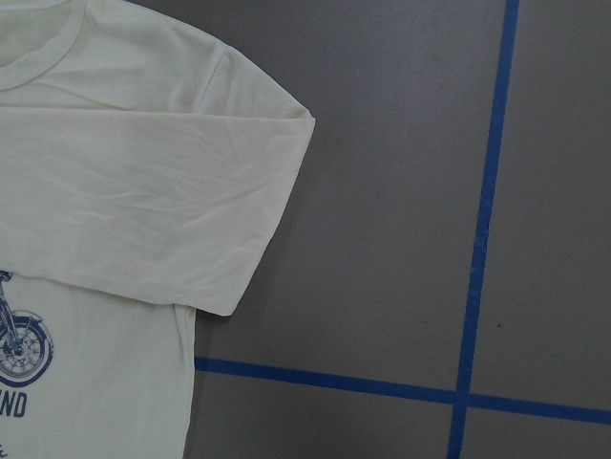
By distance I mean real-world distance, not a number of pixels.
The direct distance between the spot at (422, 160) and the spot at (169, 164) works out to 0.189 metres.
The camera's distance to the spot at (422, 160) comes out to 0.331 metres.
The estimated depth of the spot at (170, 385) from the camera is 0.317 metres.
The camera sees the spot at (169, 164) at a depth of 0.327 metres.
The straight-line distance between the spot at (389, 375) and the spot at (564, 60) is 0.272 metres.
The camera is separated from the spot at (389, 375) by 0.324 metres.
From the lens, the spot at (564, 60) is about 0.335 metres away.
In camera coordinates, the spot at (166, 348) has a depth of 0.319 metres.
